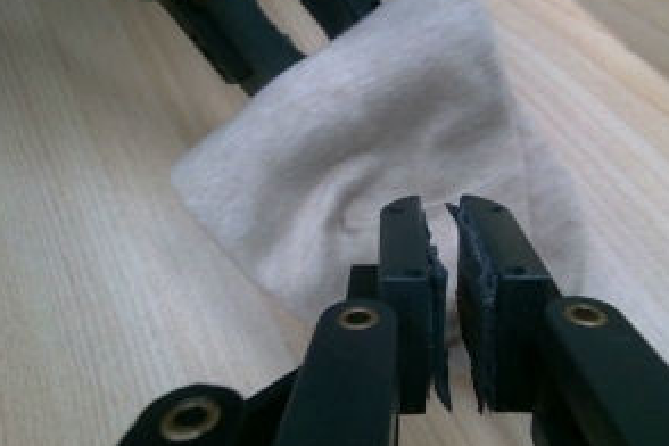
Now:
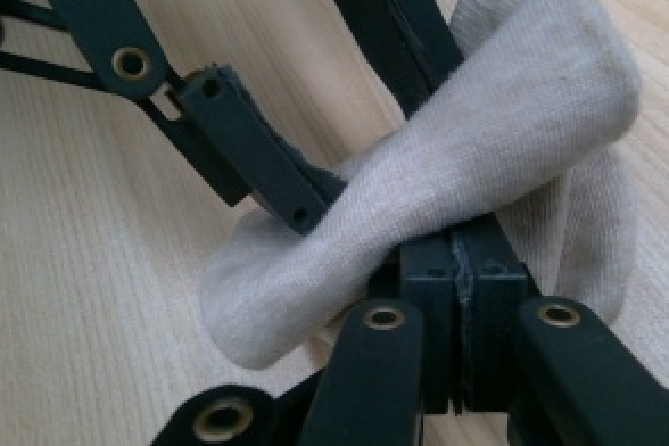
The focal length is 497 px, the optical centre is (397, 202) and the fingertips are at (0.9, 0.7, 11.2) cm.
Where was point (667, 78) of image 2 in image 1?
[557, 76]
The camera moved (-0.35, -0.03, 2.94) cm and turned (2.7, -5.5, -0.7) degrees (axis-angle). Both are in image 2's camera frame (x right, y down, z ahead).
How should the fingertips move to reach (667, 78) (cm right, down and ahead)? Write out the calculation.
Same point in image 1: (557, 76)
Lens distortion: small
Without the rotation = (557, 76) rotated by (-2.7, 5.5, 0.7) degrees = (611, 99)
Disparity in x = 611 − 667 = -56 px
Pixels from centre = 611 − 397 = 214 px
Depth = (focal length × move right − pixels from centre × move ahead) ÷ disparity = (497 × (-0.35) − 214 × 2.94) ÷ (-56) = (-173.95 − 629.16) ÷ (-56) = -803.11 ÷ (-56) = 14.3 cm
Right of the camera = (x − centre x) × depth ÷ focal length = (667 − 397) × 14.3 ÷ 497 = 7.8 cm
Down from the camera = (y − centre y) × depth ÷ focal length = (78 − 202) × 14.3 ÷ 497 = -3.6 cm
Offset = (right, down, depth) − fingertips = (7.8, -3.6, 14.3) − (0.9, 0.7, 11.2) = (6.9, -4.3, 3.1) cm
Would closing now pinch that exact spot? no
